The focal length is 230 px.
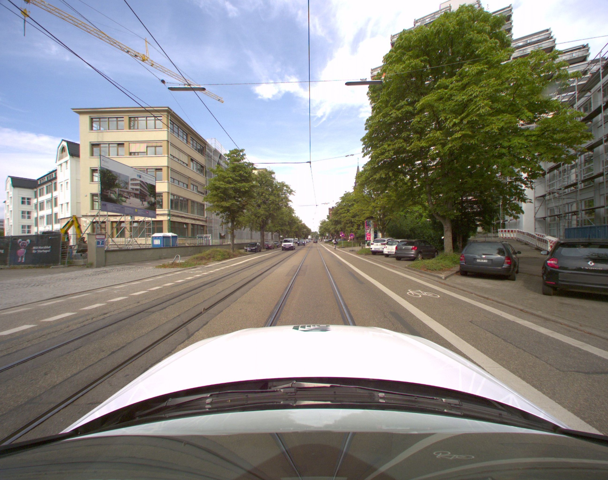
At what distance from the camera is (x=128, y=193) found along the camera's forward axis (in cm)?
1643

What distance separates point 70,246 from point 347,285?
19661mm

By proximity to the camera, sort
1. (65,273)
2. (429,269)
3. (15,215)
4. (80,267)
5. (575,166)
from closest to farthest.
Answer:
1. (429,269)
2. (65,273)
3. (80,267)
4. (575,166)
5. (15,215)

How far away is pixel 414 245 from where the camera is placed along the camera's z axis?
1492 cm

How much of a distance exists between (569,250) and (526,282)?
184 centimetres

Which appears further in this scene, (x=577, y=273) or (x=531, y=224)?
(x=531, y=224)

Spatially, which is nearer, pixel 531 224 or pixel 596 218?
pixel 596 218

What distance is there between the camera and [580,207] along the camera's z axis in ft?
56.5

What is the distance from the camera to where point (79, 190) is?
42345 millimetres

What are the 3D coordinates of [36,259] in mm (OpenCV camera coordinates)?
(-16174, 1230, 13536)

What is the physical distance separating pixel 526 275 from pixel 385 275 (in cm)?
577

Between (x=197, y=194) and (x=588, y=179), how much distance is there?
48.4 meters

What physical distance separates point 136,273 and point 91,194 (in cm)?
3361

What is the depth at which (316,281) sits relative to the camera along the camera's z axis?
816 cm

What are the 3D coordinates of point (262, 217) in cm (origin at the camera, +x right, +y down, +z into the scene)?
(-667, -302, 3298)

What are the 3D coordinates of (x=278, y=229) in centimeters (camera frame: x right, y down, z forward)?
(-732, -229, 5495)

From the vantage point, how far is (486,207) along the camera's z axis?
54.1 feet

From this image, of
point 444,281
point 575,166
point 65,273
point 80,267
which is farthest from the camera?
point 575,166

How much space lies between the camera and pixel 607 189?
47.5ft

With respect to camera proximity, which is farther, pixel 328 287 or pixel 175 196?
pixel 175 196

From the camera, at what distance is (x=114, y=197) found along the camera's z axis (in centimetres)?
1517

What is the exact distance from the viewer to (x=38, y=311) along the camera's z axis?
17.2 feet

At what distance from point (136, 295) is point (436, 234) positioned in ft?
77.4
